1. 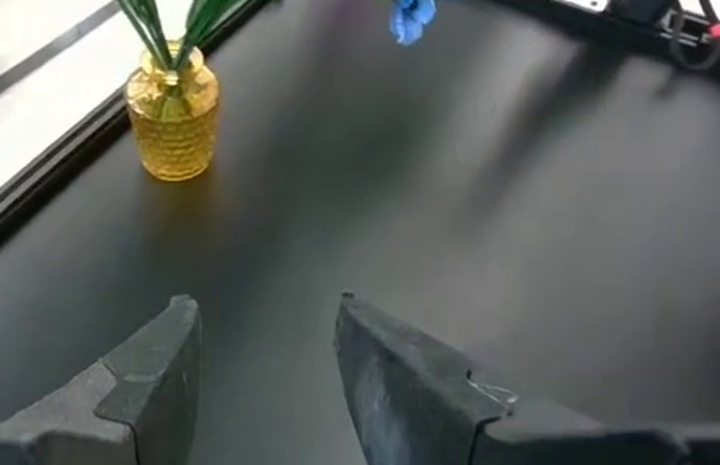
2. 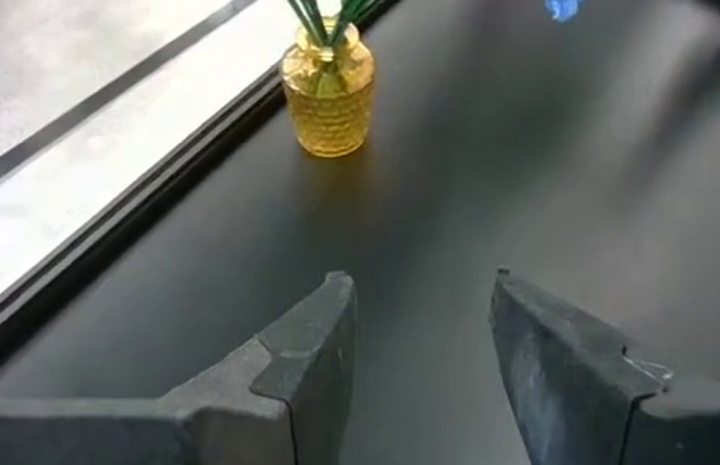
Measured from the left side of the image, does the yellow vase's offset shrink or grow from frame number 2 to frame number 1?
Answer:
shrink
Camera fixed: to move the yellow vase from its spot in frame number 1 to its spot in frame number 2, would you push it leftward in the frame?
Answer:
no
